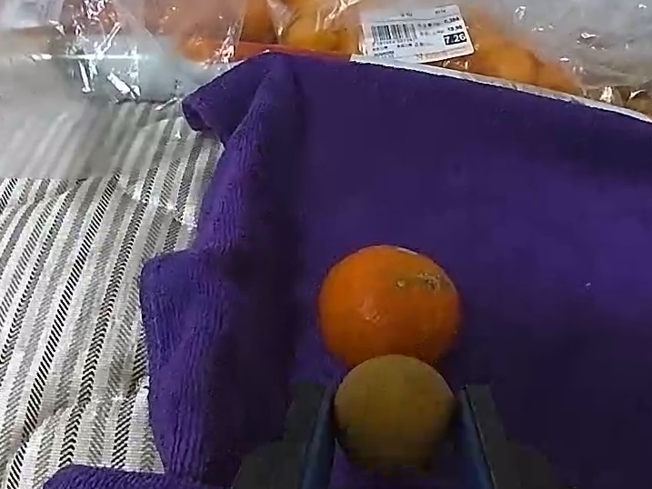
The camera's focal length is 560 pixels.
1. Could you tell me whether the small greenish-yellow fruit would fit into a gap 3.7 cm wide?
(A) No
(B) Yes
(B)
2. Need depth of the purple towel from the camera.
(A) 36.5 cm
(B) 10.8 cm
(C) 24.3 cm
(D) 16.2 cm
(C)
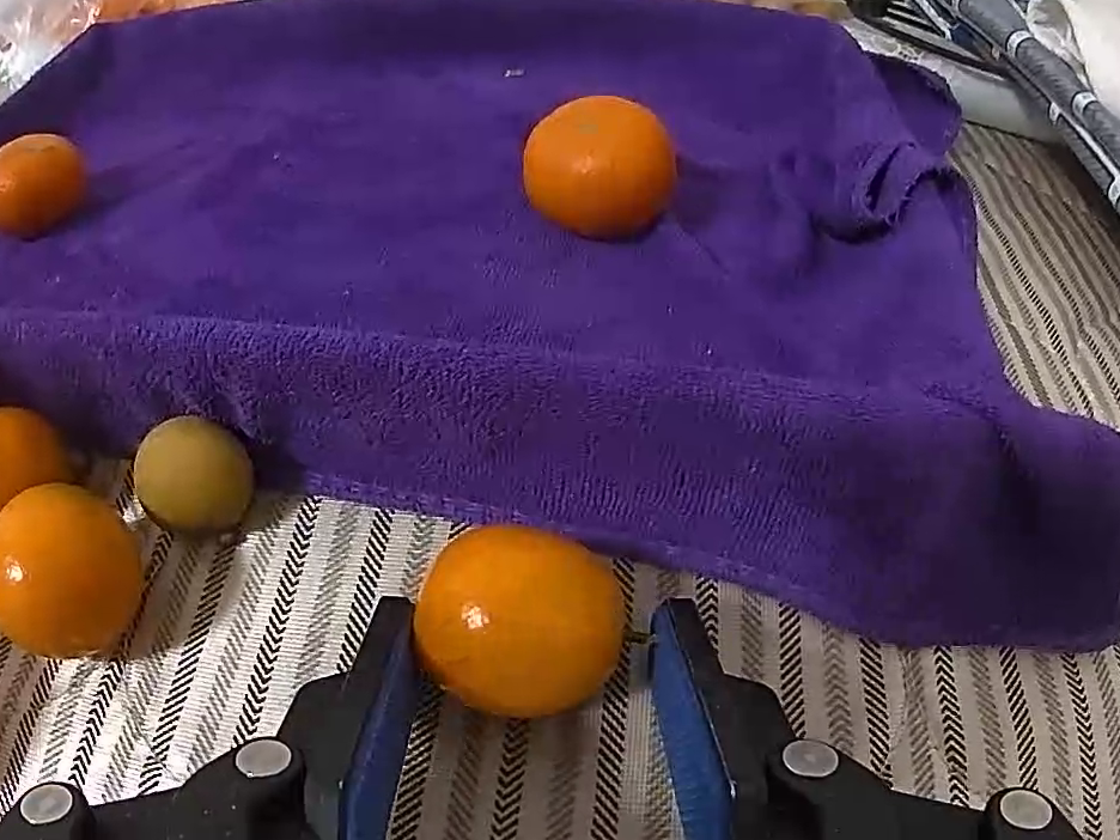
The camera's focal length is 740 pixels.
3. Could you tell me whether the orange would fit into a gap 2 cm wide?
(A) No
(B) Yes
(A)
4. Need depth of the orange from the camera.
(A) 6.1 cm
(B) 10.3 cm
(B)
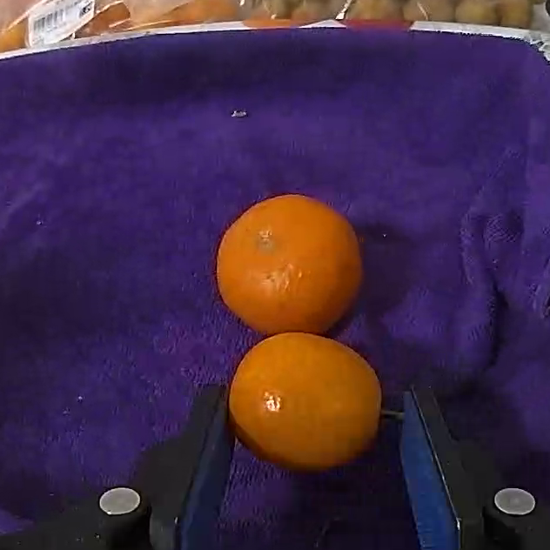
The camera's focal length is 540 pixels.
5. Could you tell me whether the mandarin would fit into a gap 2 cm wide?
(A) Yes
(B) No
(B)
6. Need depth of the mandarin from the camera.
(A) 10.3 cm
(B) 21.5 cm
(A)
